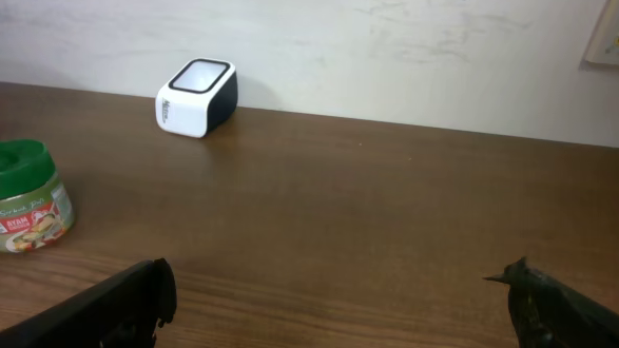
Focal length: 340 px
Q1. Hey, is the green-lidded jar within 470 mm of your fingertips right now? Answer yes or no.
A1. Yes

